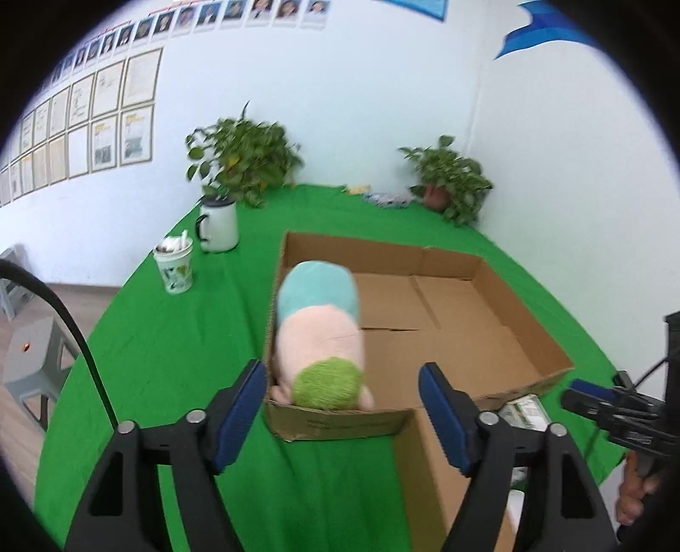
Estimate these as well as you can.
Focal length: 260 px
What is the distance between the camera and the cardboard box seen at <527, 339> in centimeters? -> 40.0 centimetres
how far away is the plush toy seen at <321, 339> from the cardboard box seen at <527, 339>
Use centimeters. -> 41.0 centimetres
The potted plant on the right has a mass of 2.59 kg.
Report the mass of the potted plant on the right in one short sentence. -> The potted plant on the right has a mass of 2.59 kg.
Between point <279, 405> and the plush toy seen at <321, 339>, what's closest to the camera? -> point <279, 405>
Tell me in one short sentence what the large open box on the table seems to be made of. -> It seems to be made of brown corrugated cardboard.
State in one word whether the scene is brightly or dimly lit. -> Brightly
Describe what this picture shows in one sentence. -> A gripper with two blue-padded fingers faces a green-covered table holding an open box with a plush toy in it, along with potted plants, a mug and a cup, in a white-walled room.
